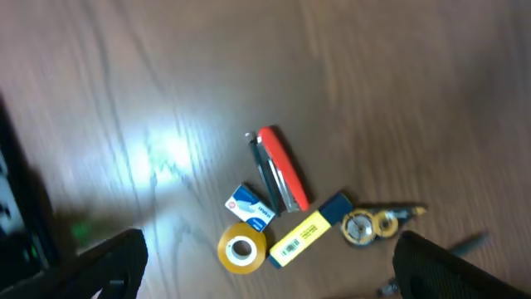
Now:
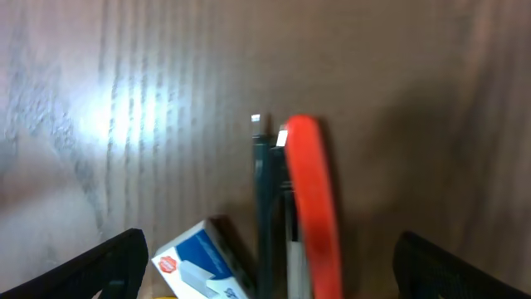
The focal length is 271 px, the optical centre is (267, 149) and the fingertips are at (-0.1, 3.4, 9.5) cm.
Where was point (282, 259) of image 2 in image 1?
[276, 188]
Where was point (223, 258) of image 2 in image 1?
[253, 195]
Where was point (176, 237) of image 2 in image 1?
[232, 193]
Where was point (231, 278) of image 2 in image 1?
[258, 202]
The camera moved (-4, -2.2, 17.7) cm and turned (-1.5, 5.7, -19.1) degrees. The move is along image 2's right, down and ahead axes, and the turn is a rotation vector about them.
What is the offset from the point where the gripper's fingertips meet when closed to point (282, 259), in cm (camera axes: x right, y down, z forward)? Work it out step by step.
In image 1: (276, 188)
Lens distortion: small
With the camera's turn undone = (276, 188) rotated by (1.5, -5.7, 19.1) degrees = (237, 177)
Disparity in y = 177 − 259 = -82 px
Pixels from centre = 177 − 149 = 28 px
Depth = (focal length × move down − pixels from centre × move ahead) / disparity = (271 × (-2.2) − 28 × 17.7) / (-82) = (-596.2 − 495.6) / (-82) = -1091.8 / (-82) = 13.3 cm
Right of the camera = (x − centre x) × depth / focal length = (282 − 267) × 13.3 / 271 = 0.7 cm
Down from the camera = (y − centre y) × depth / focal length = (259 − 149) × 13.3 / 271 = 5.4 cm
Offset = (right, down, depth) − fingertips = (0.7, 5.4, 13.3) − (-0.1, 3.4, 9.5) = (0.8, 2.0, 3.8) cm
Would the fingertips close on that exact spot? no
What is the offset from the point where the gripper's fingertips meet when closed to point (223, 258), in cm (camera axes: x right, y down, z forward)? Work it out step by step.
In image 1: (253, 195)
Lens distortion: small
With the camera's turn undone = (253, 195) rotated by (1.5, -5.7, 19.1) degrees = (213, 177)
Disparity in y = 177 − 258 = -81 px
Pixels from centre = 177 − 149 = 28 px
Depth = (focal length × move down − pixels from centre × move ahead) / disparity = (271 × (-2.2) − 28 × 17.7) / (-81) = (-596.2 − 495.6) / (-81) = -1091.8 / (-81) = 13.5 cm
Right of the camera = (x − centre x) × depth / focal length = (223 − 267) × 13.5 / 271 = -2.2 cm
Down from the camera = (y − centre y) × depth / focal length = (258 − 149) × 13.5 / 271 = 5.4 cm
Offset = (right, down, depth) − fingertips = (-2.2, 5.4, 13.5) − (-0.1, 3.4, 9.5) = (-2.1, 2.0, 4.0) cm
Would the fingertips close on that exact spot? no
